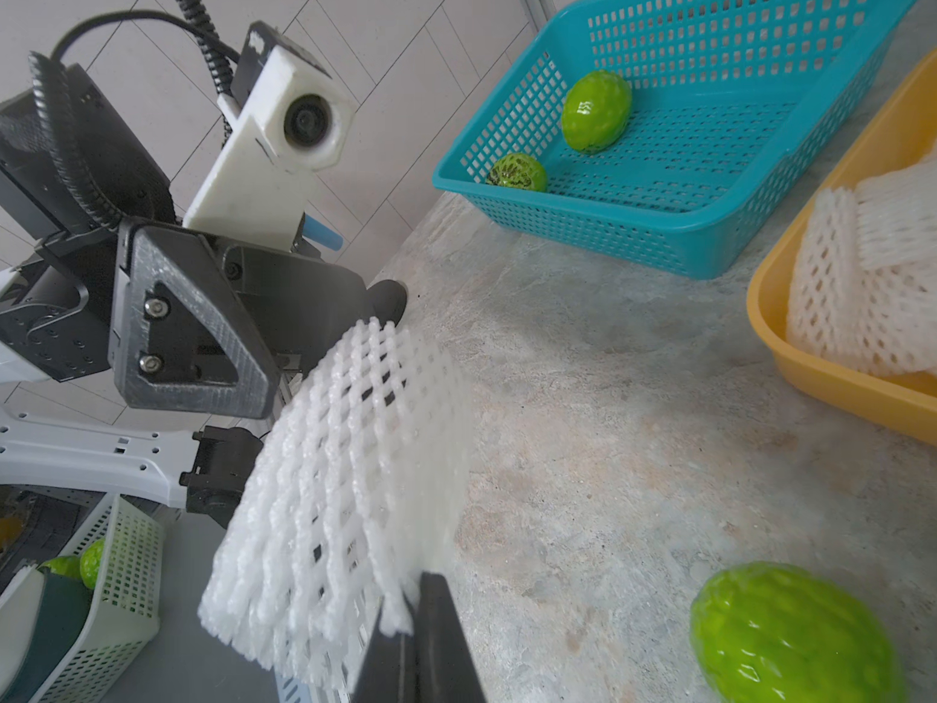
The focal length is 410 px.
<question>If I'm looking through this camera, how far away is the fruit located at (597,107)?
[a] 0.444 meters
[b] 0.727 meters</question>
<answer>[a] 0.444 meters</answer>
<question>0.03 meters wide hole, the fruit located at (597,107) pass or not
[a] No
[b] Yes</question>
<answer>[a] No</answer>
